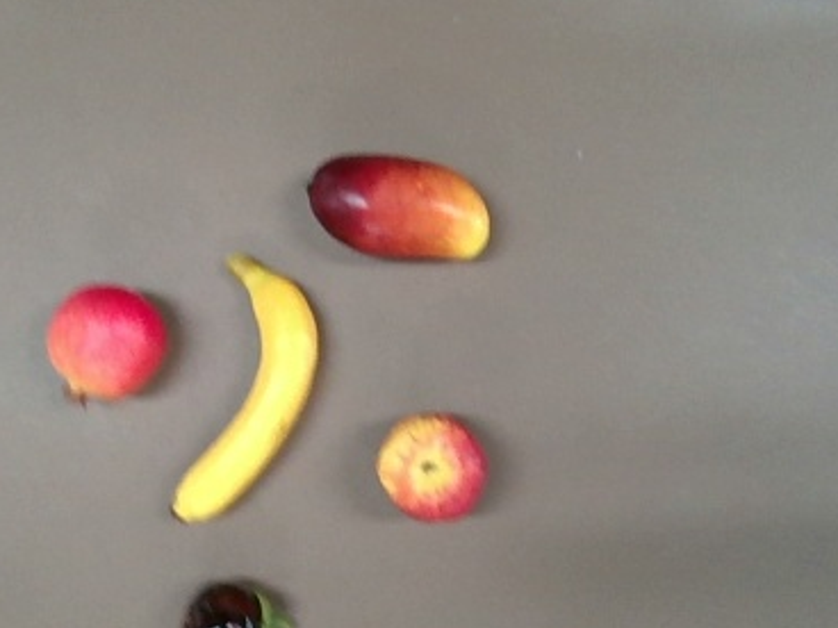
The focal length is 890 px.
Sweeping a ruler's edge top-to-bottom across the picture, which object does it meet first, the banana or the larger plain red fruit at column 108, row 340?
The larger plain red fruit.
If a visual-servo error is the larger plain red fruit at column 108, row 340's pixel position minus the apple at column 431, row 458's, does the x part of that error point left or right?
Left.
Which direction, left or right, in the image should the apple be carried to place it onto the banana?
Left.
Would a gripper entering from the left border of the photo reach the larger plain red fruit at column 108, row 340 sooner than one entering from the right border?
Yes.
